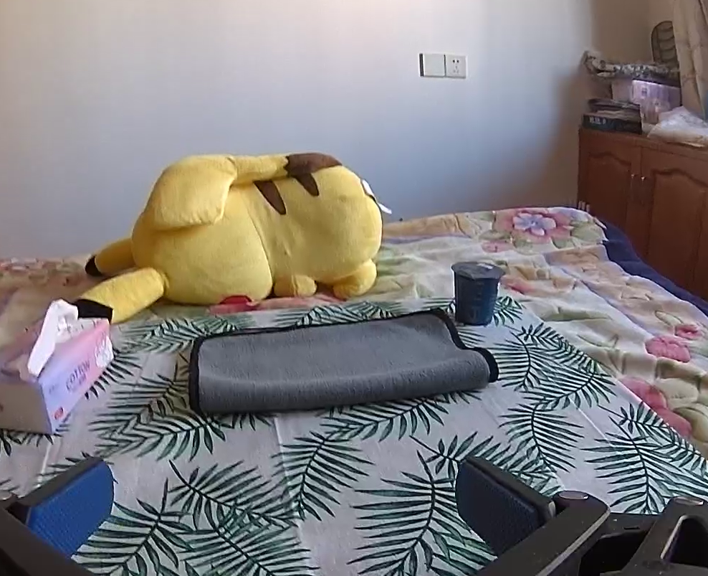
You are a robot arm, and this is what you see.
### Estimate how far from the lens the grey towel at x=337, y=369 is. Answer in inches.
20.2 inches

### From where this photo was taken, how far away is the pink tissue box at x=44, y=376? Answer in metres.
0.397 metres

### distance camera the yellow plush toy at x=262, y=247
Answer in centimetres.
76.5 centimetres

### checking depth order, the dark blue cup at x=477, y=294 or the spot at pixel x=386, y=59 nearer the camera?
the dark blue cup at x=477, y=294

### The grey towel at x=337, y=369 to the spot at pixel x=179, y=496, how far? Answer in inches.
8.3 inches

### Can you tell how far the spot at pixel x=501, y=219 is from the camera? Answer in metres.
1.137 metres

